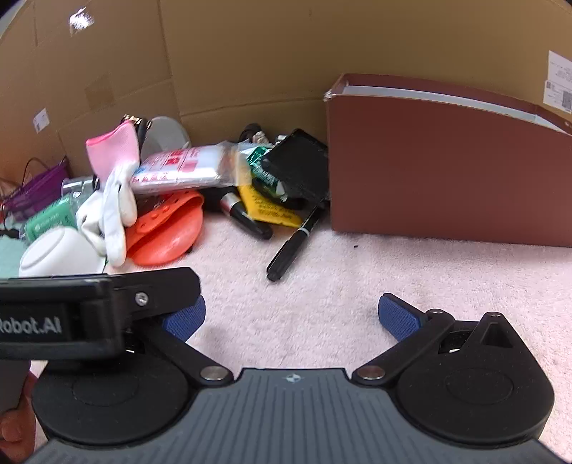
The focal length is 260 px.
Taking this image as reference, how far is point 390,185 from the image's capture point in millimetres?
177

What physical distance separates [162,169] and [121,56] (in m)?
0.262

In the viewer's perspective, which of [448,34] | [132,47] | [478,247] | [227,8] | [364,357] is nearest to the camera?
[364,357]

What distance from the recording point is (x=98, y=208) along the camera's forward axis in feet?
0.786

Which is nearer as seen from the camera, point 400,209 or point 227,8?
point 400,209

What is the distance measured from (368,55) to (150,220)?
0.310m

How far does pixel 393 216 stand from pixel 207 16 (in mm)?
339

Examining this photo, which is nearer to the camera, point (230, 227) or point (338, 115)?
point (338, 115)

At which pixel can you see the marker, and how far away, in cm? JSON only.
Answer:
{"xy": [293, 242], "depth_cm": 20.4}

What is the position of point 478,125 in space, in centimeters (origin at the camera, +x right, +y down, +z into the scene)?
(12.0, -6.7, 12.9)

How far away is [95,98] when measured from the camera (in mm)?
340

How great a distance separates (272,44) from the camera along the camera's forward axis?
276 millimetres

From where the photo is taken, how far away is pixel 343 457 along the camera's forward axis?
0.108 feet

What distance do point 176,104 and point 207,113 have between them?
5.6 cm

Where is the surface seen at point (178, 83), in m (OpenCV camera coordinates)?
(-0.164, -0.216, 0.323)

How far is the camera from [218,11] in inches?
9.91

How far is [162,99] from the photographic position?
34.1cm

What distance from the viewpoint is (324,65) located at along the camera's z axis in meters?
0.284
